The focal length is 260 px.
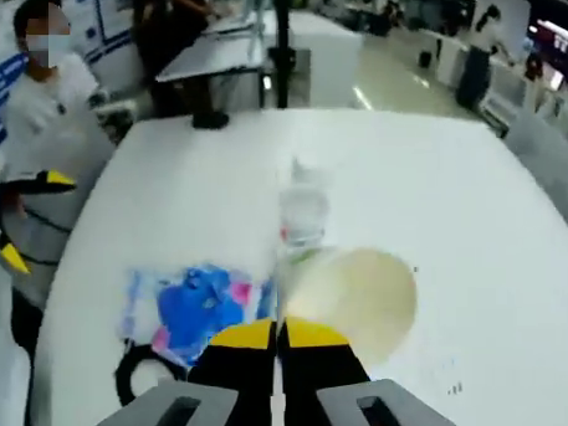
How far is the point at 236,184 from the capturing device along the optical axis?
48.7 cm

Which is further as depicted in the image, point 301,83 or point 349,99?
point 301,83

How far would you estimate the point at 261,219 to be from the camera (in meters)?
0.43

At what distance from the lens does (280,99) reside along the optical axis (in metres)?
0.77

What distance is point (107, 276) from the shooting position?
34.1 centimetres

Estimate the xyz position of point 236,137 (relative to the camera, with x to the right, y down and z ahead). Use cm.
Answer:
(-11.0, -17.8, 59.5)

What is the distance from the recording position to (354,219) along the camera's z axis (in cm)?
43.5

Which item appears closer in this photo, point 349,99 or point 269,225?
point 269,225

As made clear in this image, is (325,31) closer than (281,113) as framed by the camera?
No

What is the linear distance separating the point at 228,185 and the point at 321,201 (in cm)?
25.6

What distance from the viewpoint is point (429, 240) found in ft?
1.33

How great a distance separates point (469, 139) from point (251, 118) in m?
0.66

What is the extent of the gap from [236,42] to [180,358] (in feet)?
2.85

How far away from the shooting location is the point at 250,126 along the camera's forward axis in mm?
629

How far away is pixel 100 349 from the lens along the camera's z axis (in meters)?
0.26

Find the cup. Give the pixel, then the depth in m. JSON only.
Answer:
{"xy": [356, 298], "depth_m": 0.104}

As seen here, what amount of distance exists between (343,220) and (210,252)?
0.22 m

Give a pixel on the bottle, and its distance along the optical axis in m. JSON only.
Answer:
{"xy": [300, 208], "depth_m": 0.270}

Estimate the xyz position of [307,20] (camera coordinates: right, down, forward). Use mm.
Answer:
(271, -1977, 2184)
